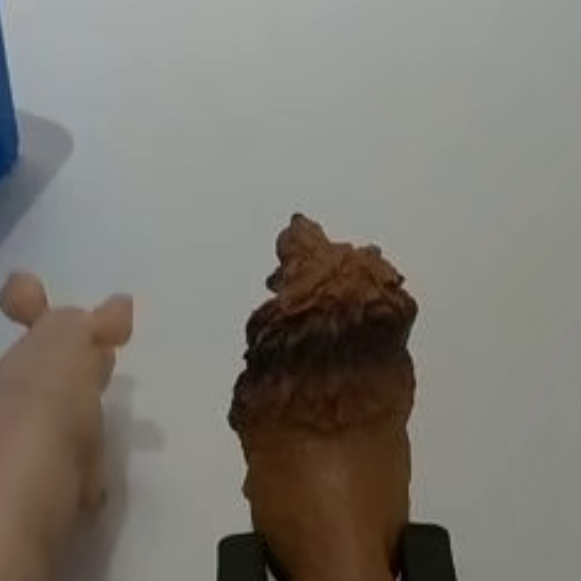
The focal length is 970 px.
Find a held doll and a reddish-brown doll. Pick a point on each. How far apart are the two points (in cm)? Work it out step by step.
Held doll: at (331, 486), depth ≈ 16.2 cm
Reddish-brown doll: at (323, 434), depth ≈ 16.4 cm
Offset in the image plane ≈ 0.8 cm
Depth offset = 16.4 - 16.2 = 0.2 cm
Distance = sqrt(offset in the image plane^2 + depth offset^2) = sqrt(0.8^2 + 0.2^2) = 0.8 cm
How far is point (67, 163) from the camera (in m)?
0.312
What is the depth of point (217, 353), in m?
0.267
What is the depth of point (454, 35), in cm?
37.5
